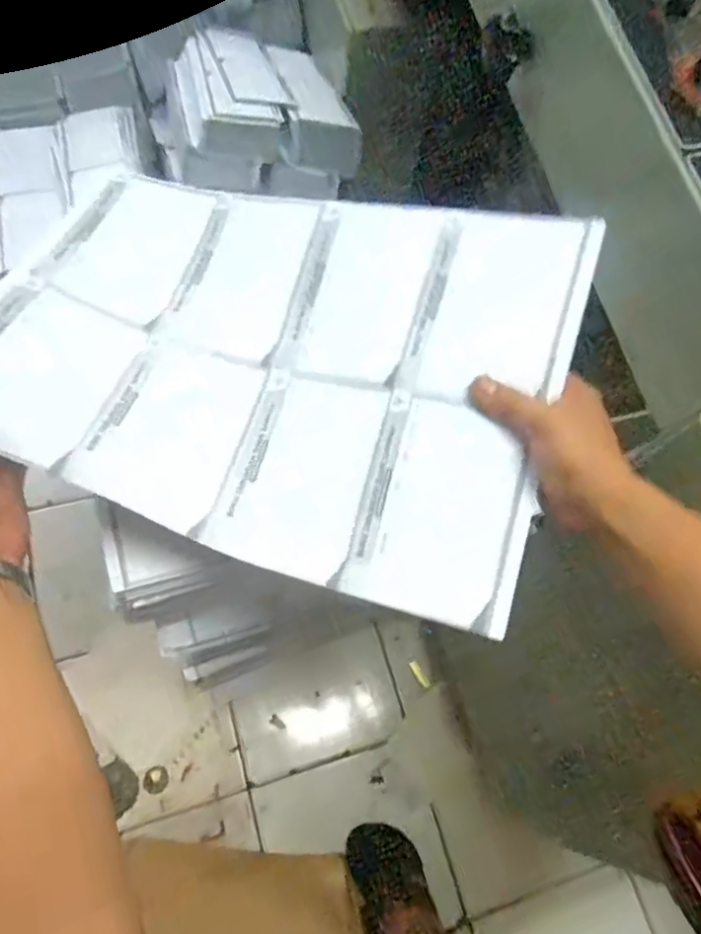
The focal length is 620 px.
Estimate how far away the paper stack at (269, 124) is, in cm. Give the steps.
Edge pixels: (151, 121), (357, 121)
True span ≈ 33.8 cm
Apparent span = 357 − 151 = 206 px
Distance = focal length × true span / apparent span = 620 × 33.8 / 206 = 101.7 cm
